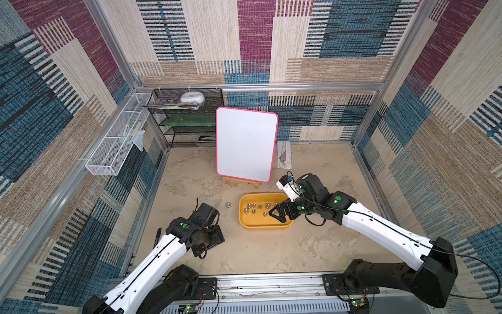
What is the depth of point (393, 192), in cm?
94.8
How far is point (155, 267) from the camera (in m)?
0.459
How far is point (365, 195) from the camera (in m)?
1.009
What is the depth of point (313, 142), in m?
1.259
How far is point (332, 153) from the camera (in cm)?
119.0
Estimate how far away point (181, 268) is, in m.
0.677
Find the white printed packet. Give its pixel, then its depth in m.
(284, 146), 1.204 m
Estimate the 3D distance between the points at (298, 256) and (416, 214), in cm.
51.2
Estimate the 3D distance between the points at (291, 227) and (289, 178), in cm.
32.1
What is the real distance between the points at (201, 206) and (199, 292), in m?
0.359
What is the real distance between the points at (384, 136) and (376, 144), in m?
0.076
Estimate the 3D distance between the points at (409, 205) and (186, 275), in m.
0.930
